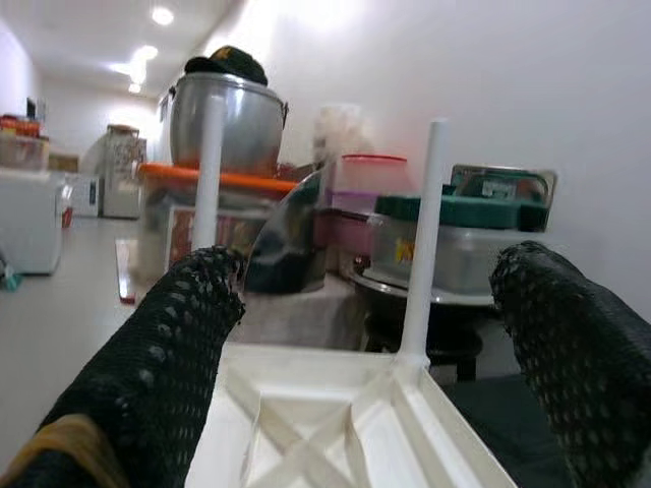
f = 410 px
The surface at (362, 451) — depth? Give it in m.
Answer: approximately 0.371 m
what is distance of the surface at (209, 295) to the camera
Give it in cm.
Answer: approximately 8.1 cm
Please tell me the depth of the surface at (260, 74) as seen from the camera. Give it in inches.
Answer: approximately 43.4 in
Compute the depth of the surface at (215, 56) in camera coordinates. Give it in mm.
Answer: approximately 1024 mm
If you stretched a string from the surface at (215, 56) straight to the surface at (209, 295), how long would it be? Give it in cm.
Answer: approximately 108.1 cm
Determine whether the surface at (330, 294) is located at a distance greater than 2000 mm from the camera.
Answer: no
